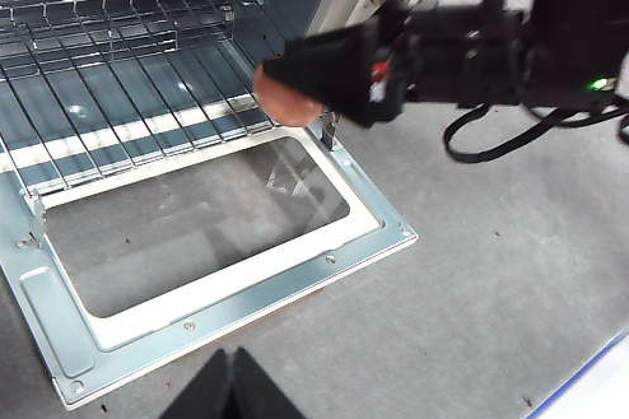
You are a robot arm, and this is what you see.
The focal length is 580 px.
Guess the length of the egg at pixel (284,97).
A. 82 mm B. 28 mm C. 16 mm D. 48 mm
D
